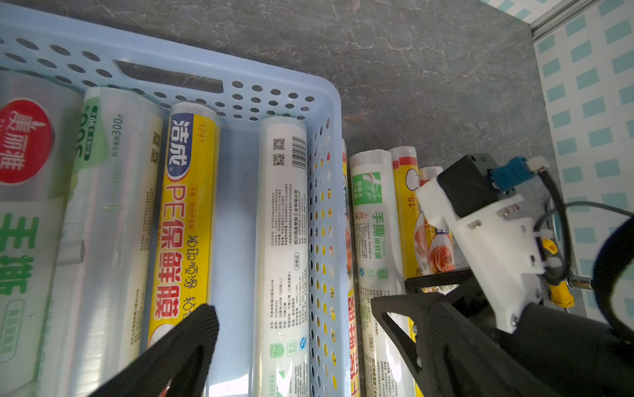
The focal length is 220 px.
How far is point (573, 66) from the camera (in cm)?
49.0
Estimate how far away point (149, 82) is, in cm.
16.7
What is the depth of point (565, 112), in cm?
49.9
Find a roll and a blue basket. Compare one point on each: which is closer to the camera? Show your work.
Roll: at (280, 375), depth ≈ 17.0 cm
Blue basket: at (80, 54), depth ≈ 14.1 cm
Comparison: 14.1 < 17.0
Closer: blue basket
